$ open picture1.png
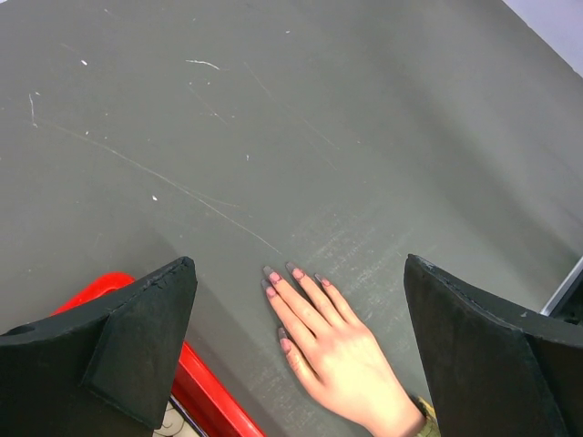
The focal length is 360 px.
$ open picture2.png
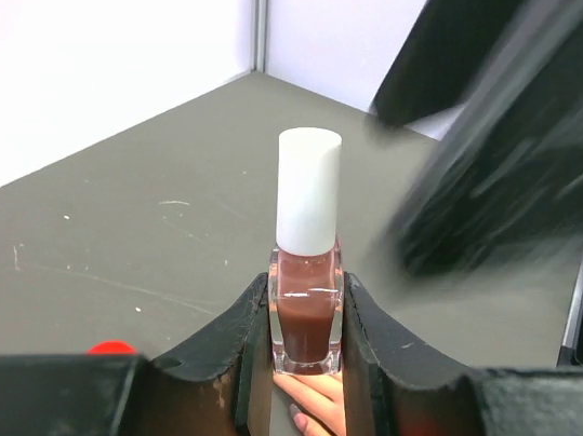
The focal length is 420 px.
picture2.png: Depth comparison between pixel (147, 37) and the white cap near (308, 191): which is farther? pixel (147, 37)
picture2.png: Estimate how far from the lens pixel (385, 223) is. about 59.7 cm
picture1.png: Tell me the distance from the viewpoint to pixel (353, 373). about 34.2 cm
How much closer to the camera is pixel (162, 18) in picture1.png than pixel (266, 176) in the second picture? 21.0 cm
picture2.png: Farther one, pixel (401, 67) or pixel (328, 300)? pixel (401, 67)
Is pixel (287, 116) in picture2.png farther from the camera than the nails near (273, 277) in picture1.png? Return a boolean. true
